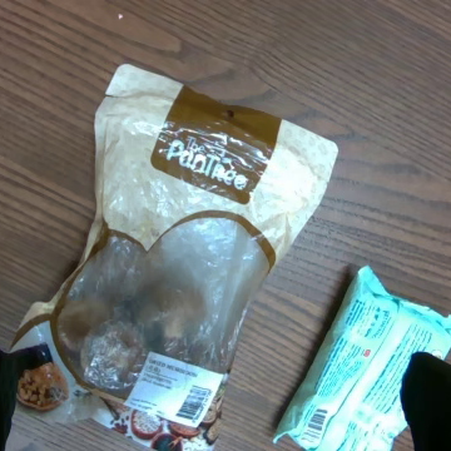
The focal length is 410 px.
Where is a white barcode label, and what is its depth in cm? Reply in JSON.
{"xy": [178, 383], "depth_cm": 23.6}
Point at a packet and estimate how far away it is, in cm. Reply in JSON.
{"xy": [368, 363], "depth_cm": 25.7}
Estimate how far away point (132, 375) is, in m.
0.230
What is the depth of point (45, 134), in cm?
26.5
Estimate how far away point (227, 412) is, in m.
0.276
